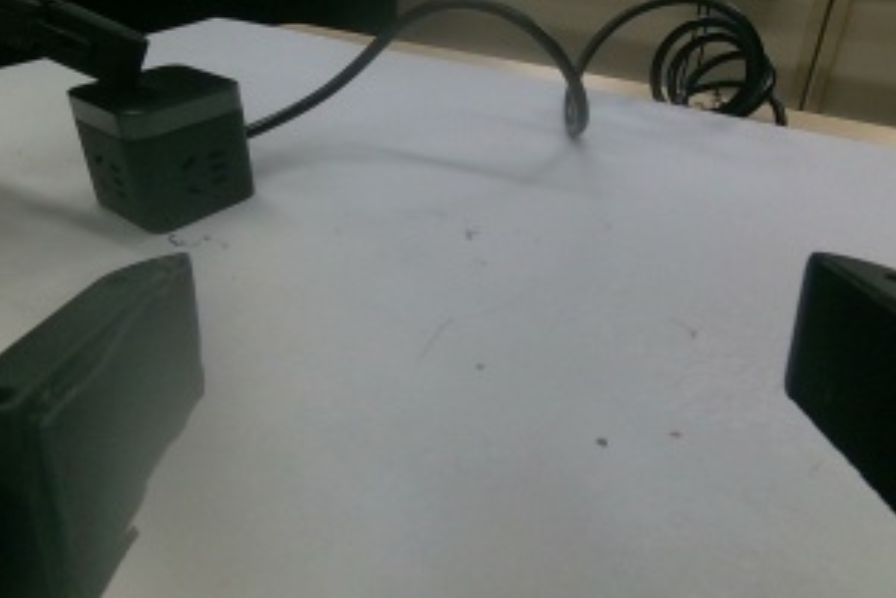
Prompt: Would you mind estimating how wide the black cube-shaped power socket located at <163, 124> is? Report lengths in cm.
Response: 7.2 centimeters

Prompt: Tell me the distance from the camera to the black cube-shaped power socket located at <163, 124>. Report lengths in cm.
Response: 27.4 centimeters

